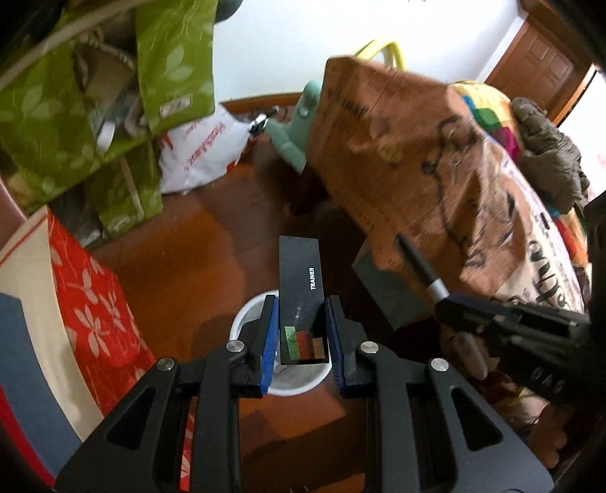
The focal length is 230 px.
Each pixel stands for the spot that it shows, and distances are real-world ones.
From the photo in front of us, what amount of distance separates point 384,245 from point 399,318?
36.6 cm

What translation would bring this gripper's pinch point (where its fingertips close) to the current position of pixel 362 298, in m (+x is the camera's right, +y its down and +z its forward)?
(0.168, 0.119, 0.505)

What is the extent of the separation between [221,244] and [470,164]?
1.908ft

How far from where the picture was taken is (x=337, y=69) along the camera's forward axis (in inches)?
12.56

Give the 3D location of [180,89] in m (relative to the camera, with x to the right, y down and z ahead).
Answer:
(-0.196, -0.245, 0.270)

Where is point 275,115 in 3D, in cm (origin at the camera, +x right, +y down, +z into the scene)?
(-12.6, -56.9, 90.8)

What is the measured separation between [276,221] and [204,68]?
47.0 centimetres

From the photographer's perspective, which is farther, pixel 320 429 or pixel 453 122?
pixel 320 429

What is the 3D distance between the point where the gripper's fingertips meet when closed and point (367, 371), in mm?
66

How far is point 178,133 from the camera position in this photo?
20.64 inches

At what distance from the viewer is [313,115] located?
54.0 cm

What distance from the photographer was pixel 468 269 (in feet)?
0.895

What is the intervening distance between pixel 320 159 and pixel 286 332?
1.294 ft

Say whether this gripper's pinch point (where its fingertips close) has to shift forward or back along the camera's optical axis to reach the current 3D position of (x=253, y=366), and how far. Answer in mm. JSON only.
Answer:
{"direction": "back", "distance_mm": 59}

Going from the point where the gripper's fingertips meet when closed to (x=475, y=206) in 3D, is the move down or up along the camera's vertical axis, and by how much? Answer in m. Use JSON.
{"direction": "up", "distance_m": 0.085}

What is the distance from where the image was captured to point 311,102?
20.68 inches

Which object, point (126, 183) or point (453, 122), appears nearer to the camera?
point (453, 122)

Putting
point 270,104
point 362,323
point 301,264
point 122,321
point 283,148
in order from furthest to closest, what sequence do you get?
point 270,104 → point 283,148 → point 362,323 → point 122,321 → point 301,264

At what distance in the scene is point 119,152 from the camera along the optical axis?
284mm

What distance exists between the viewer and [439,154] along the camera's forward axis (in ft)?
0.882

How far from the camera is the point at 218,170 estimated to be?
0.666 m

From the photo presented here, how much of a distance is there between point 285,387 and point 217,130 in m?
0.643

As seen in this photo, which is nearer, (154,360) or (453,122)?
(453,122)

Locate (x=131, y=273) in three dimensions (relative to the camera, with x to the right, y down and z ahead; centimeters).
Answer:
(-45.5, 7.7, 48.6)

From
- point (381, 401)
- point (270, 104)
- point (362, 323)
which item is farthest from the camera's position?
point (270, 104)

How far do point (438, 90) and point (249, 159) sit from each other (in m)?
0.655

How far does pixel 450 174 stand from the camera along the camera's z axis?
251 mm
